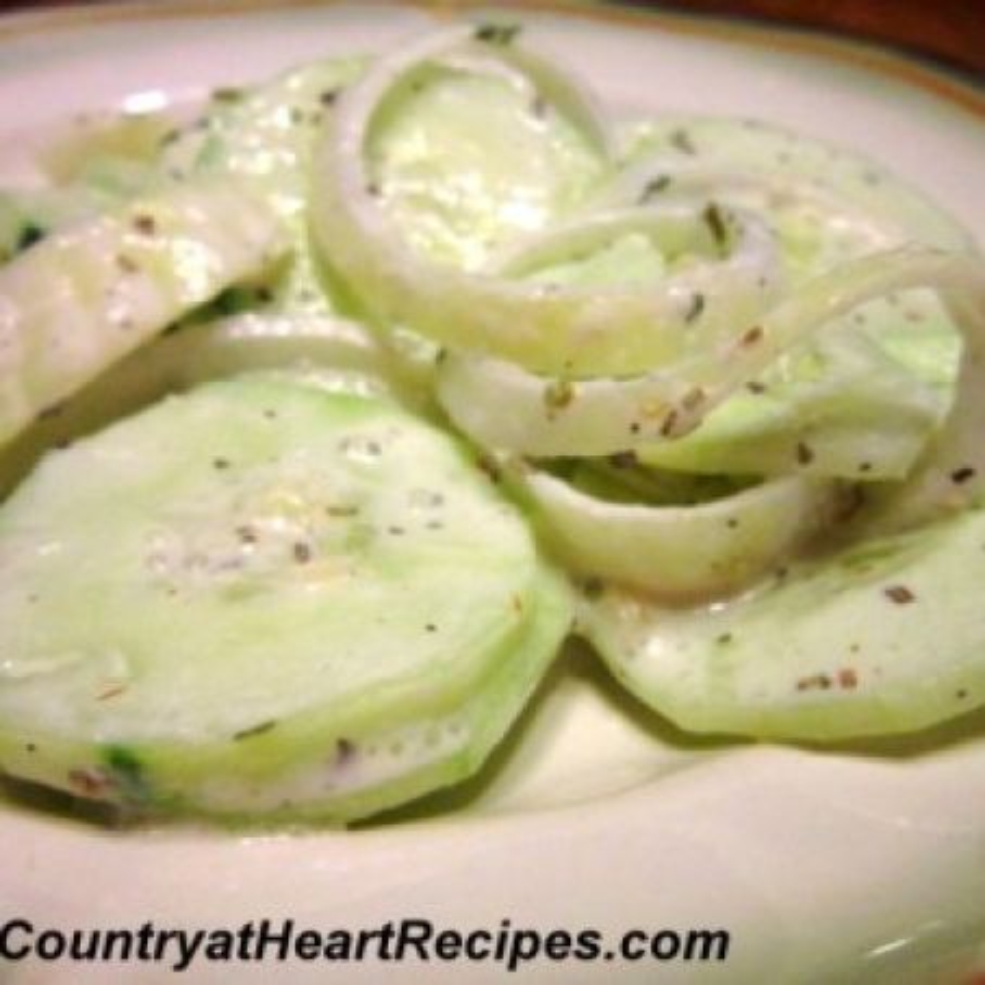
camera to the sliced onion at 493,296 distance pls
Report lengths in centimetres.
Depth: 22.9 centimetres.
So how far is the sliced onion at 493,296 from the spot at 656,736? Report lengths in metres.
I'd say 0.042 metres.
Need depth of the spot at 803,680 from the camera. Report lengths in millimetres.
I'd estimate 212 millimetres.
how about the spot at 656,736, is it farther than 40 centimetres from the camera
No.
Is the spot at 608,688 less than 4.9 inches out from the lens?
No.
